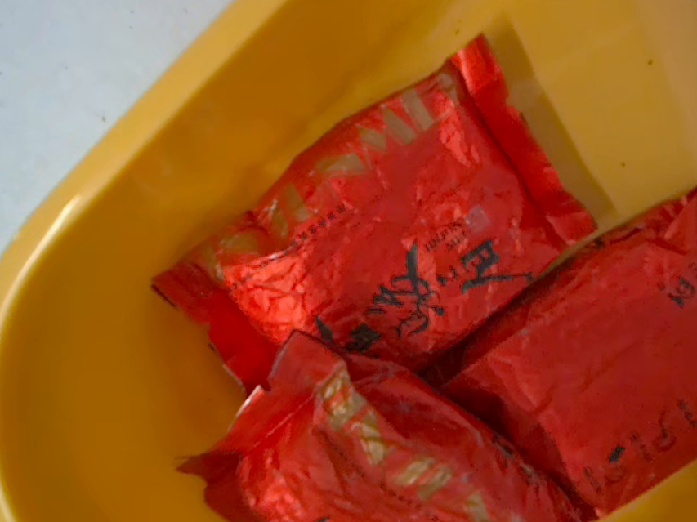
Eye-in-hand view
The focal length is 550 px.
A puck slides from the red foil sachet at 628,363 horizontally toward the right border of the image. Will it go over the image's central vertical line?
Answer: No
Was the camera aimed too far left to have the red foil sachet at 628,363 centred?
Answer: Yes
